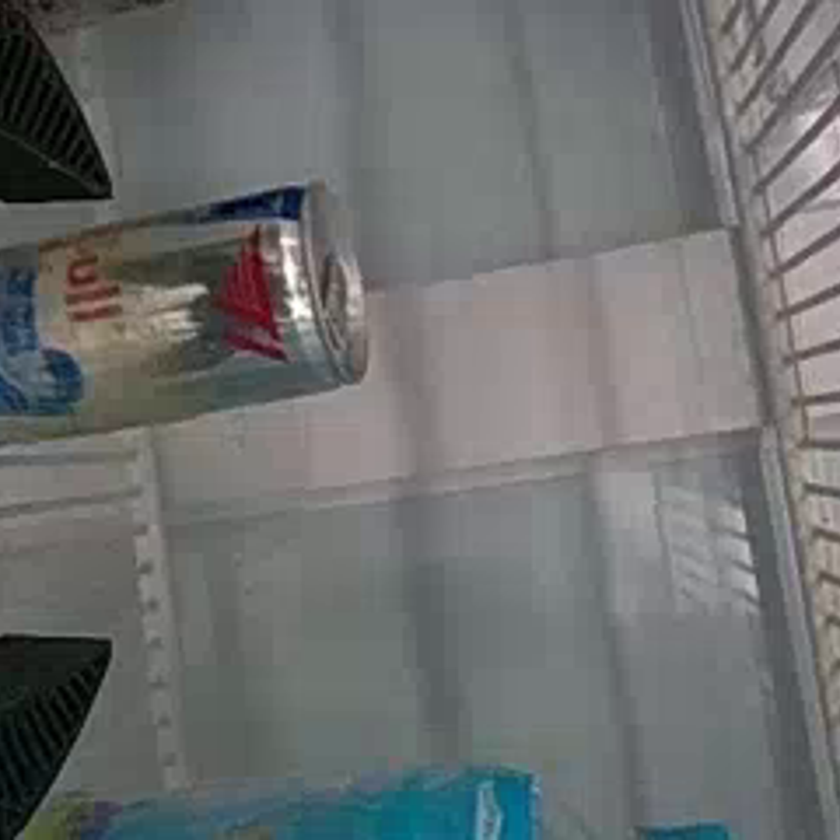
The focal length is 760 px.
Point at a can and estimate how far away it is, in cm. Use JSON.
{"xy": [176, 316], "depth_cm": 17.4}
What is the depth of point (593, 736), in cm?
33.6
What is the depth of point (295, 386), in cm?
18.4
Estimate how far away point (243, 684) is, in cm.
36.2
